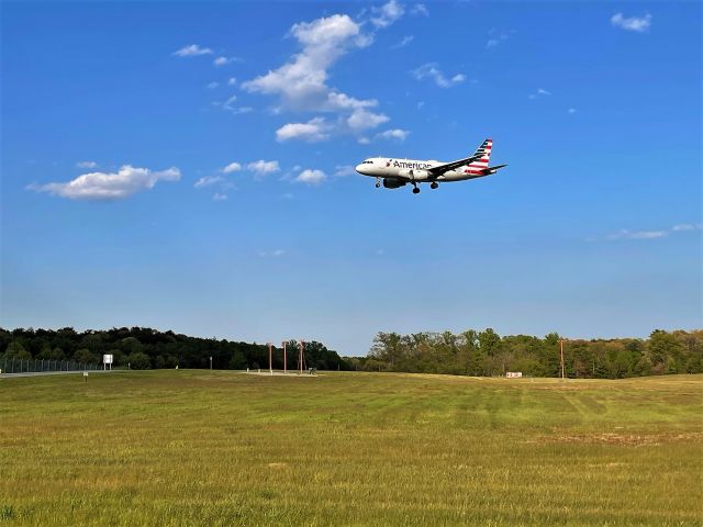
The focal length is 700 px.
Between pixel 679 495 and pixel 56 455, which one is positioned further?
pixel 56 455

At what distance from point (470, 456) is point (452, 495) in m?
7.82

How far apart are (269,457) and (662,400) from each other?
47605 mm

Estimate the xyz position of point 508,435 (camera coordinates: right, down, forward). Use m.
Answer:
(6.56, 7.20, 29.30)

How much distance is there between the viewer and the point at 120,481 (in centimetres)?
1537

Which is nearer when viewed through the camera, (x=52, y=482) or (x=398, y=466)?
(x=52, y=482)

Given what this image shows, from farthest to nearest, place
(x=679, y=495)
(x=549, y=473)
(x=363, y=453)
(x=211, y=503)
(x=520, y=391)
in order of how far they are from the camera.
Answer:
1. (x=520, y=391)
2. (x=363, y=453)
3. (x=549, y=473)
4. (x=679, y=495)
5. (x=211, y=503)

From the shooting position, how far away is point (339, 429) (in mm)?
30484

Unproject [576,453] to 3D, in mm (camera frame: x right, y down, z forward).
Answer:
(7280, 6176, 22656)

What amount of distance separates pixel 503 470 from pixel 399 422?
17.1 metres

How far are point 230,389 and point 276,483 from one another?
54.4 m

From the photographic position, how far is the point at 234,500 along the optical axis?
43.1 ft

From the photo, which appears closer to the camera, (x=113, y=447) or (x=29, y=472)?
(x=29, y=472)

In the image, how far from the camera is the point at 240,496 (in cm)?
1365

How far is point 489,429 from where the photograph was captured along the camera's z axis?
106 ft

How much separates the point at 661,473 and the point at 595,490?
3557 mm

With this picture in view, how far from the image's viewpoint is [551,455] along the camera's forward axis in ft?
73.3

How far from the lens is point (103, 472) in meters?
16.8

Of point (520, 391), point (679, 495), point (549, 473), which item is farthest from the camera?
point (520, 391)

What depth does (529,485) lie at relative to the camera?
16016mm

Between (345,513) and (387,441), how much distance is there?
14.3 m

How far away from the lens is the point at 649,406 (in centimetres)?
5097

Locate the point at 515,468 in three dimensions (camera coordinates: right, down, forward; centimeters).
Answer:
(449, 560, 1911)
